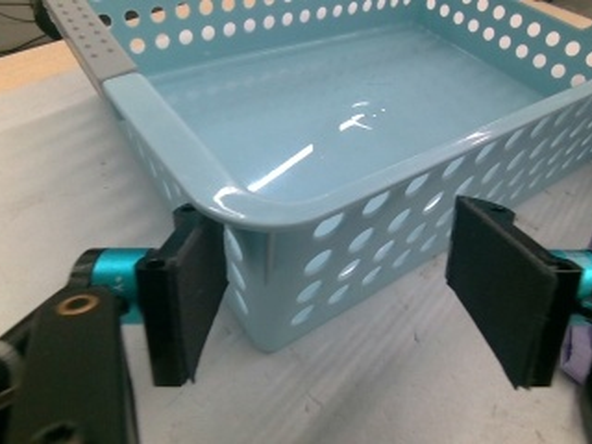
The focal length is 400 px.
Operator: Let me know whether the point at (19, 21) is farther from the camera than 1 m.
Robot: Yes
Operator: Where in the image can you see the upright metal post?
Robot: Not found
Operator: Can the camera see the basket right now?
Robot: Yes
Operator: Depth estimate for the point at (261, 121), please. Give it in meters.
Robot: 0.237
